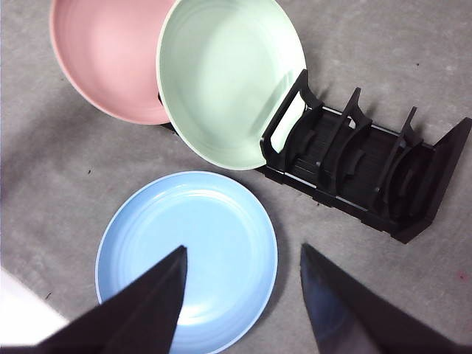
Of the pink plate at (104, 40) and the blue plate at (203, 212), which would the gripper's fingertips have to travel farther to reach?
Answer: The pink plate
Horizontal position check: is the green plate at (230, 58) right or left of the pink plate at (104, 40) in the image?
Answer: Right
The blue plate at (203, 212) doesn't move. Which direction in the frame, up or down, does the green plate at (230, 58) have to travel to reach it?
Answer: Down
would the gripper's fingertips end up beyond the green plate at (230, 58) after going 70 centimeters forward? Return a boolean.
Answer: True
